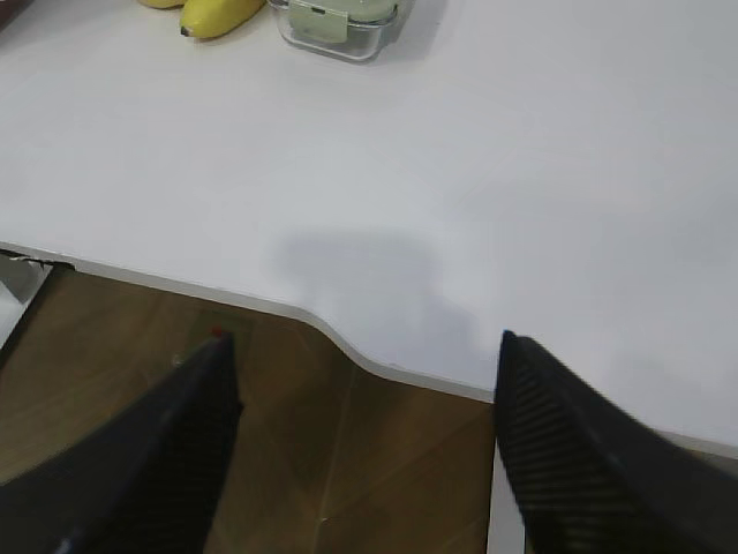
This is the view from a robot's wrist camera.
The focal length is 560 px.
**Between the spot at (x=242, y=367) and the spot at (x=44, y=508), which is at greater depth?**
spot at (x=242, y=367)

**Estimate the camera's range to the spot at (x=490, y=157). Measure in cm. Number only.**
42.3

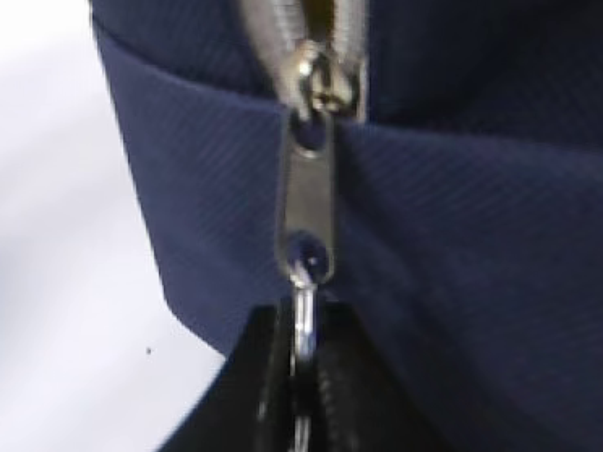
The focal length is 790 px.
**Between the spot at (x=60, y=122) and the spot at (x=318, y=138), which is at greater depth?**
spot at (x=60, y=122)

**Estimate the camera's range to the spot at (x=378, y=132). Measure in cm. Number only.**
9.4

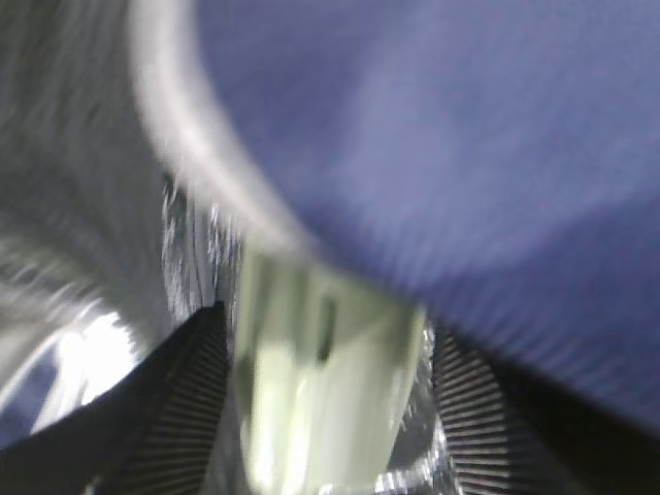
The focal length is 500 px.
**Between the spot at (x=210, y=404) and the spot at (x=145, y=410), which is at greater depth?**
spot at (x=210, y=404)

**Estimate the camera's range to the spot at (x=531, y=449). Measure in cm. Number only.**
6.6

